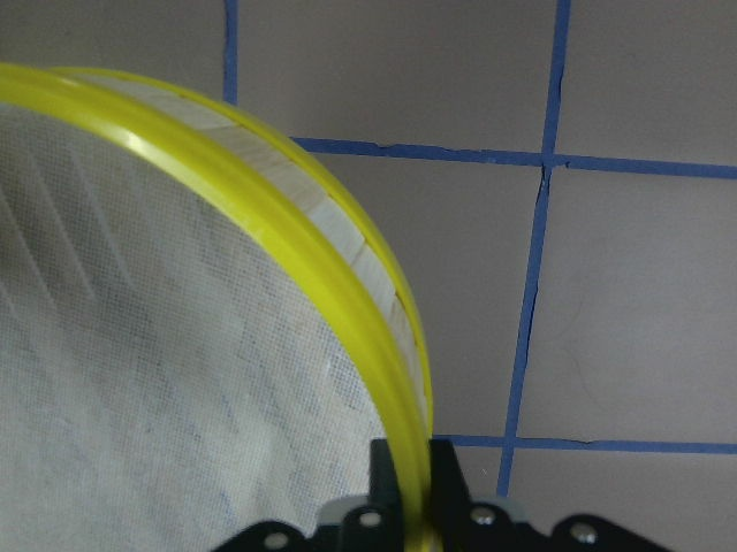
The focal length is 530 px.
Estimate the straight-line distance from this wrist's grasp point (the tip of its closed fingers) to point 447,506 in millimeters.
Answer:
42

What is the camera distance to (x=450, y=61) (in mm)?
385

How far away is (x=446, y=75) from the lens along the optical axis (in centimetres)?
38.7

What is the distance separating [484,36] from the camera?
15.03 inches

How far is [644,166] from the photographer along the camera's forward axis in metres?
0.41

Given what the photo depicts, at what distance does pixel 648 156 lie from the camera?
40.5 centimetres

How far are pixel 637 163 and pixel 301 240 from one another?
371mm

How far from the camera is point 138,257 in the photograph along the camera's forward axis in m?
0.16

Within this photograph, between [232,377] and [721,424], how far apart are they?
46.1 centimetres

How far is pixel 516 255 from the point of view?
1.376 feet

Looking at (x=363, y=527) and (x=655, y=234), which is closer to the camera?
(x=363, y=527)

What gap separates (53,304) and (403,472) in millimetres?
125

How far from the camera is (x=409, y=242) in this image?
414 millimetres

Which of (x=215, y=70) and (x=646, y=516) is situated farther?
(x=646, y=516)

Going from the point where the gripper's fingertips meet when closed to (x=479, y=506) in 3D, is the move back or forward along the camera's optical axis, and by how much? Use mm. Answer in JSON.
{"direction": "back", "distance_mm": 44}

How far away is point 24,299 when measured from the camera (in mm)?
172

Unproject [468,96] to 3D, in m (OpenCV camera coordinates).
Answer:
(0.068, -0.130, 0.390)

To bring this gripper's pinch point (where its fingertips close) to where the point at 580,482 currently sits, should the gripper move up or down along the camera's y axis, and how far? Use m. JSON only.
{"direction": "down", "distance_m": 0.126}

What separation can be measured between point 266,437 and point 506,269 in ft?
0.94

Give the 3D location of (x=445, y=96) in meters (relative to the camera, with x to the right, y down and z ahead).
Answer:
(0.051, -0.129, 0.390)

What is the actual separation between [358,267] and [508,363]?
0.34 metres

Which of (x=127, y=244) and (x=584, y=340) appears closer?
(x=127, y=244)

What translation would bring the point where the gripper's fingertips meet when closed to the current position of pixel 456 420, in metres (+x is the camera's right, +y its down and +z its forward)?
(0.058, 0.065, 0.291)

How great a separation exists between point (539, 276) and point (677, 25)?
0.21m

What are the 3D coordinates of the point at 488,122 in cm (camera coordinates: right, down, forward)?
(8.4, -11.2, 39.5)

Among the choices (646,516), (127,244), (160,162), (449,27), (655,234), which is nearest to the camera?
(160,162)

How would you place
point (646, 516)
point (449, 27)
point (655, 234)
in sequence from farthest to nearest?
point (646, 516)
point (655, 234)
point (449, 27)
